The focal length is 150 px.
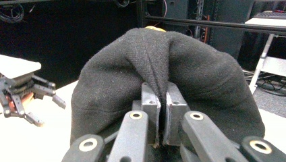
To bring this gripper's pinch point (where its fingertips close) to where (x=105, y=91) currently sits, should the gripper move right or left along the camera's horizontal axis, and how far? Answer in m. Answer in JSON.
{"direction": "left", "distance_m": 0.033}

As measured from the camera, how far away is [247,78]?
168.4cm

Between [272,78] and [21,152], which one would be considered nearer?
[21,152]

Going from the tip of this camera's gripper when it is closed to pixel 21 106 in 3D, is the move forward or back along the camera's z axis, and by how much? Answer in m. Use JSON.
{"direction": "forward", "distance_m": 0.195}

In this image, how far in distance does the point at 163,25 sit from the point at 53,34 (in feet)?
3.287

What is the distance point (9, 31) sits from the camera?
915 mm

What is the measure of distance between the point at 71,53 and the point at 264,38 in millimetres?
2005

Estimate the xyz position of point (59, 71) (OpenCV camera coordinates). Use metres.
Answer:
(-0.697, -0.081, 1.224)

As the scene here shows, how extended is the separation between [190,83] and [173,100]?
31 millimetres

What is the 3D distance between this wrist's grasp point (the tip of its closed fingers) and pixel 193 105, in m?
0.033

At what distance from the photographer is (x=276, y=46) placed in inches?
65.00

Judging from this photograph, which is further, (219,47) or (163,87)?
(219,47)

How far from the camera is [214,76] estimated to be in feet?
0.320

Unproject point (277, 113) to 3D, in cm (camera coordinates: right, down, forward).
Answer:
(118.0, 28.8, 127.6)

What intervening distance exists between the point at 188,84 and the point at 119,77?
0.049m

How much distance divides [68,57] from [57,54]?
87 millimetres

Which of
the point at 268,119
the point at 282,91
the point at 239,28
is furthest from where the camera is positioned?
the point at 282,91

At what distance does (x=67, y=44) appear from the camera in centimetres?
118.9

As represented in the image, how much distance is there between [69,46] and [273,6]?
1.950 metres

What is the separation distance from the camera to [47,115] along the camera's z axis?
1.622 feet

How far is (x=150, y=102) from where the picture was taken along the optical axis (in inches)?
3.13

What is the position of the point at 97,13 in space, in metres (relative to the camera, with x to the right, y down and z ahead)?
(-0.397, -0.593, 1.278)

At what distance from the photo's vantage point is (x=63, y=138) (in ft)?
1.346

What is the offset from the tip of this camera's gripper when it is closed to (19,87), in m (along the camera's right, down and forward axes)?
(-0.280, 0.009, 0.209)

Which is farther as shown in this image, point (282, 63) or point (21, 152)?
point (282, 63)

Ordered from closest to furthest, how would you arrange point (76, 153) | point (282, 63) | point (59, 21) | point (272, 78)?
1. point (76, 153)
2. point (59, 21)
3. point (282, 63)
4. point (272, 78)

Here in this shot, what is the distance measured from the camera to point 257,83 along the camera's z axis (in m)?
1.654
